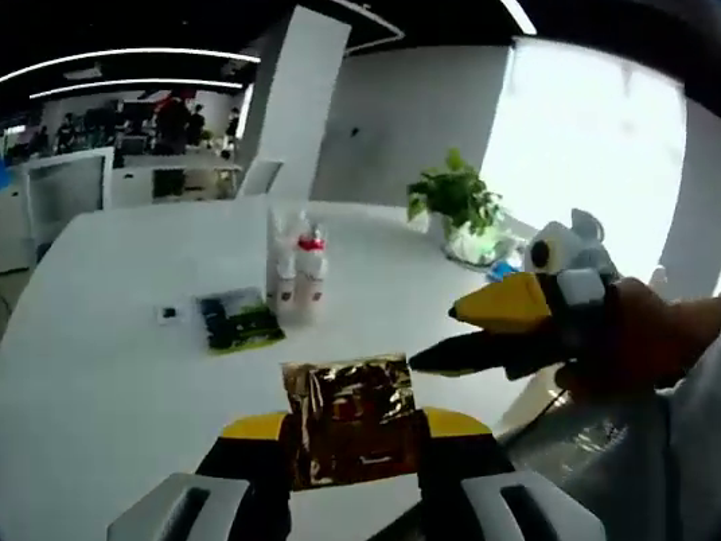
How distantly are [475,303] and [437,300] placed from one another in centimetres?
54.6

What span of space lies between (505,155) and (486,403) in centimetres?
247.4

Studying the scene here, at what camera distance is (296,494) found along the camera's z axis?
7.88 inches

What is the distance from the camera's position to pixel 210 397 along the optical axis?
27.5 cm

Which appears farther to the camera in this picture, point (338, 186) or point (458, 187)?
point (338, 186)

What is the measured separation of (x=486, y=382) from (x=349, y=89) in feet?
13.073

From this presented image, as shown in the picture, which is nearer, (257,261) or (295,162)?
(257,261)

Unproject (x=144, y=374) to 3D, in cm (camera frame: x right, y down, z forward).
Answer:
(-27.1, 12.7, 26.4)

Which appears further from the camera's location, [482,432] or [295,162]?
[295,162]

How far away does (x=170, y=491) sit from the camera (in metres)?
0.044

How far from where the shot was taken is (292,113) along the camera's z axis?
259.7cm

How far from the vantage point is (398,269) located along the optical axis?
761mm

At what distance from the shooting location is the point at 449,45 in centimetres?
227.3

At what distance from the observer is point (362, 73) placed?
314.1 centimetres

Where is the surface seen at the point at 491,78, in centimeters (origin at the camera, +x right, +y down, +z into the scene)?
(126.1, -186.1, 208.1)

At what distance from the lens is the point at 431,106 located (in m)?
2.604

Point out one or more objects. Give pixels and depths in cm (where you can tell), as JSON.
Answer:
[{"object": "potted plant", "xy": [459, 207], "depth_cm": 103.8}, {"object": "white table", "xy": [96, 365]}, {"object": "shiny gold-brown packet", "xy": [349, 411], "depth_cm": 11.5}, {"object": "dark green flat packet", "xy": [240, 320], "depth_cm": 40.9}]

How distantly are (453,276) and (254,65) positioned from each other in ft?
18.735
